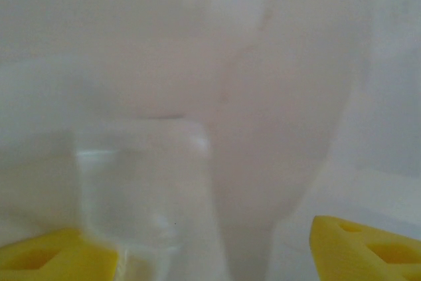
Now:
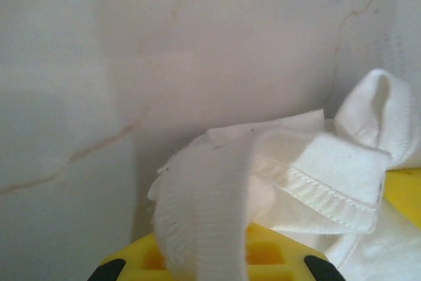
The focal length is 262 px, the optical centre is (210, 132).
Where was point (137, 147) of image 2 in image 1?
out of view
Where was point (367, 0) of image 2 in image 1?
out of view
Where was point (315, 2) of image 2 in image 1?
out of view
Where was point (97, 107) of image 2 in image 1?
out of view
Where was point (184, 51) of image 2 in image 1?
out of view
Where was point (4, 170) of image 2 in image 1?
out of view
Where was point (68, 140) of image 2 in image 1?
out of view
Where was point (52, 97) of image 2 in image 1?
out of view
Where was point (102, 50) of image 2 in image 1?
out of view
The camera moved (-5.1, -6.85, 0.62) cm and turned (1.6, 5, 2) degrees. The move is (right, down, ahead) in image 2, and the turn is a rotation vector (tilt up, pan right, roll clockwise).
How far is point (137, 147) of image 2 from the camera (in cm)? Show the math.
Same point in image 1: out of view, so can't triangulate
Depth: about 9.5 cm
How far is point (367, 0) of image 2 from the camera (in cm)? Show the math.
Same point in image 1: out of view, so can't triangulate
Depth: about 20.3 cm
